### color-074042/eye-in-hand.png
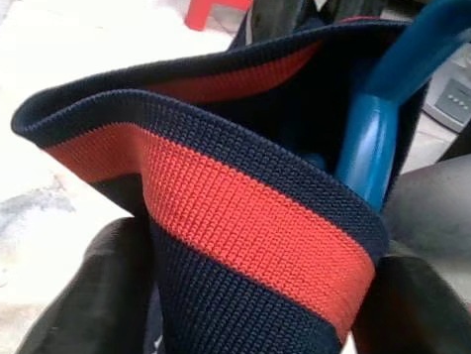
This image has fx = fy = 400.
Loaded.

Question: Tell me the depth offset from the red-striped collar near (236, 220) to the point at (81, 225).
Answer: 745 mm.

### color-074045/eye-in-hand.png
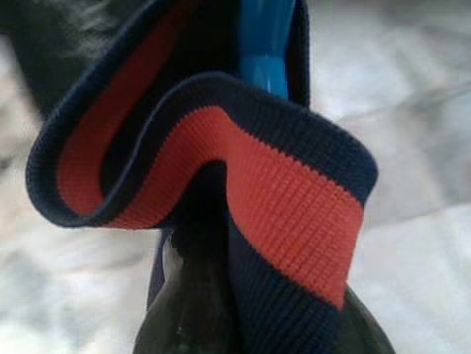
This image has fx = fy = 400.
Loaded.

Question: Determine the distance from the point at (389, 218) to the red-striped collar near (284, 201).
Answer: Roughly 896 mm.

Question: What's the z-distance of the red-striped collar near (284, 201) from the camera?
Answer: Approximately 55 mm.

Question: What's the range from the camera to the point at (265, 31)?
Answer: 69 mm or so.

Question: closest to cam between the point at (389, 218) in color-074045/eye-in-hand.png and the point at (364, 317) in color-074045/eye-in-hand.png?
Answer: The point at (364, 317) in color-074045/eye-in-hand.png, it seems.

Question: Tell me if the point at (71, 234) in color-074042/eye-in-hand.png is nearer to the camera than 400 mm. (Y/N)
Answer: N

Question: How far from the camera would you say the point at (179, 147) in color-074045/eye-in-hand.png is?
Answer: Around 75 mm.

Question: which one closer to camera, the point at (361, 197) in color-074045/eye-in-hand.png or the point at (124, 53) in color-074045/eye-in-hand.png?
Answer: The point at (361, 197) in color-074045/eye-in-hand.png, by the look of it.

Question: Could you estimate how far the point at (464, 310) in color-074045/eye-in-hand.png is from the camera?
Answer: Roughly 800 mm from the viewpoint.

